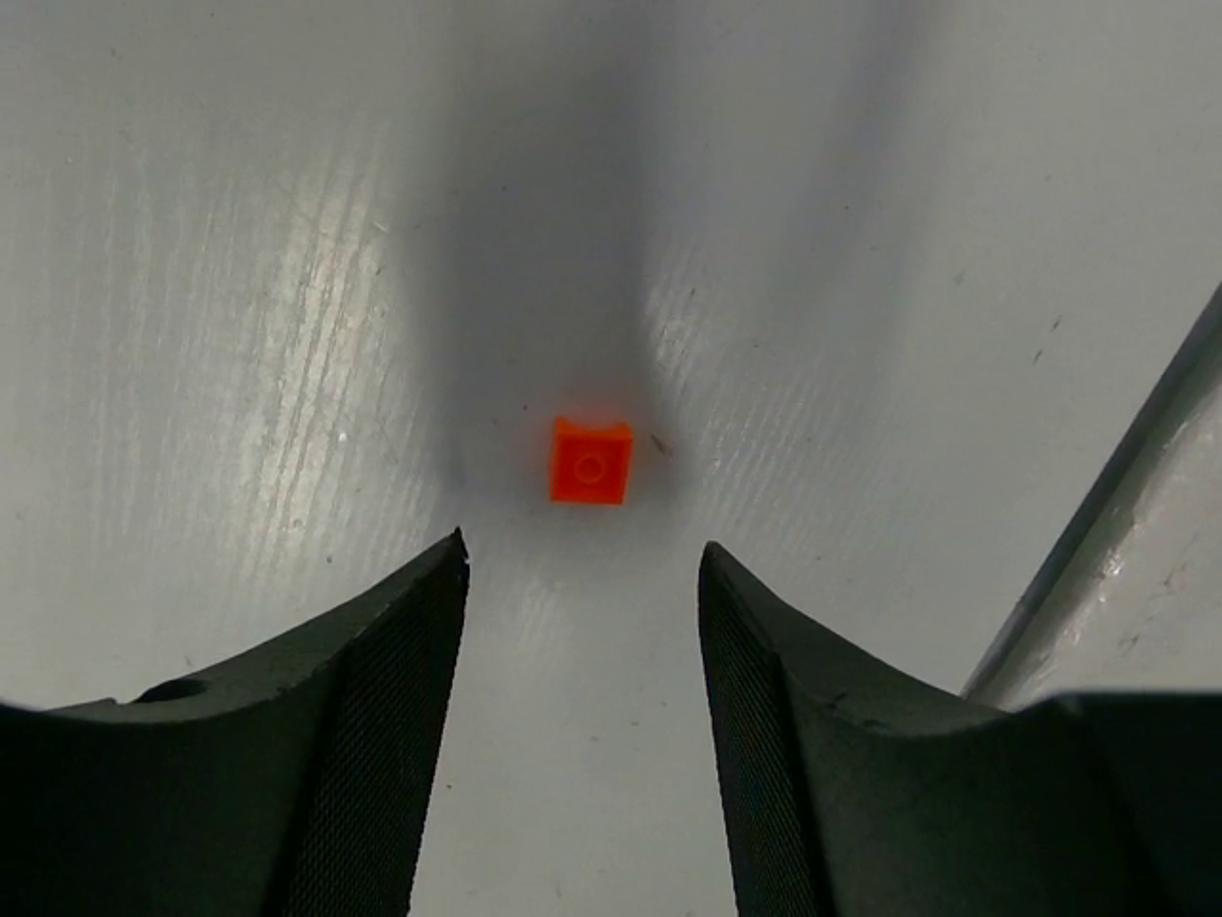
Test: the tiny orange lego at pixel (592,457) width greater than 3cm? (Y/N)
N.
